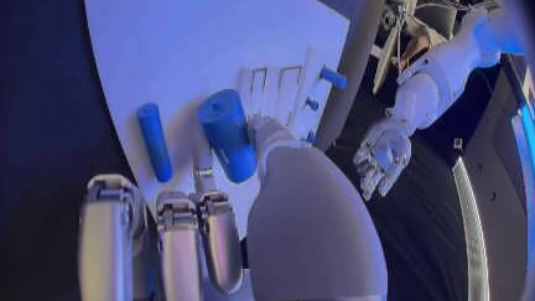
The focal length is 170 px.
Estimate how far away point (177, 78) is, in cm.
10.3
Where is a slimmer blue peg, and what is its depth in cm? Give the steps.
Position in the image: (154, 141)
Edge pixels: (145, 105), (167, 181)
Size in pixels = sqrt((167 - 145)^2 + (181 - 105)^2) = 79 px
Physical size: about 4.7 cm
Depth = focal length * physical size / size in pixels = 170 * 4.7 / 79 = 10.1 cm
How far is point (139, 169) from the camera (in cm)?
11.4
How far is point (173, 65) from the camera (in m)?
0.096
